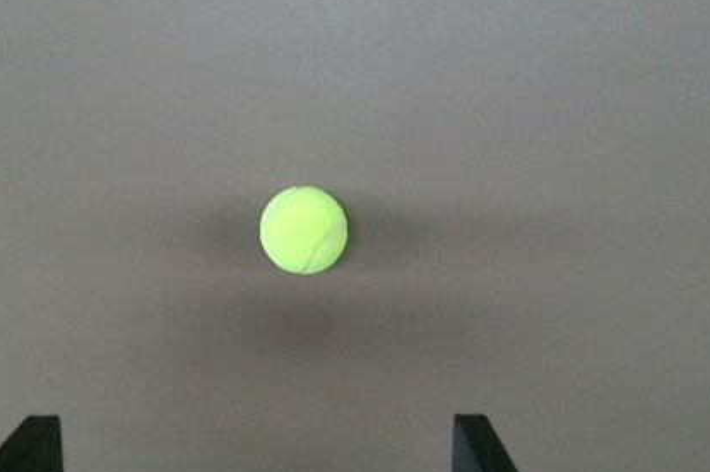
**Question:** i need the depth for the tennis ball located at <305, 235>
(A) 482 millimetres
(B) 1002 millimetres
**Answer:** (A)

**Question:** the tennis ball located at <305, 235>, width
(A) 40 millimetres
(B) 63 millimetres
**Answer:** (B)

